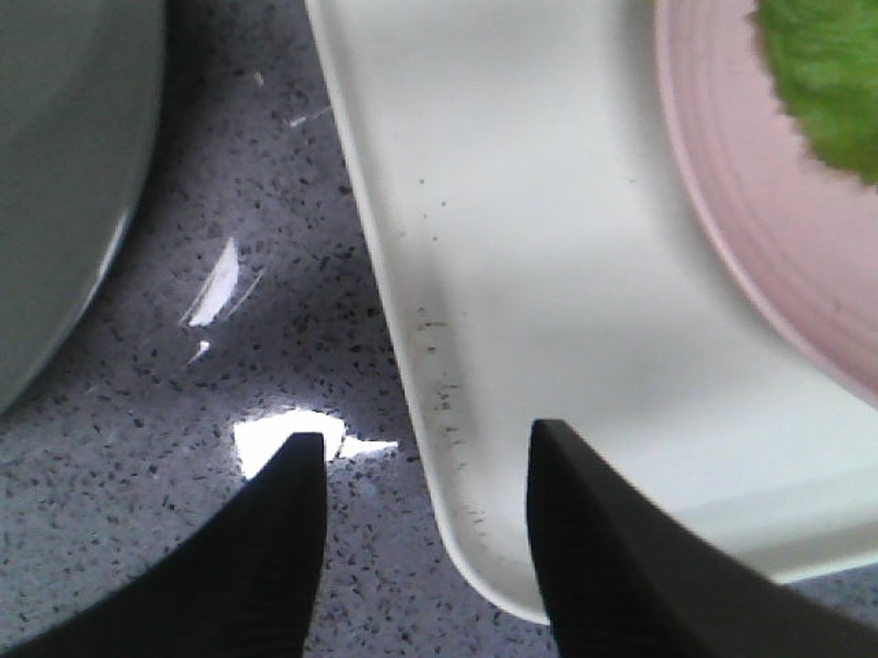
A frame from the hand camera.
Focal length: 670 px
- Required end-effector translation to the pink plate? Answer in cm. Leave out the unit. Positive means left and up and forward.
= -9.3, +2.7, +6.5
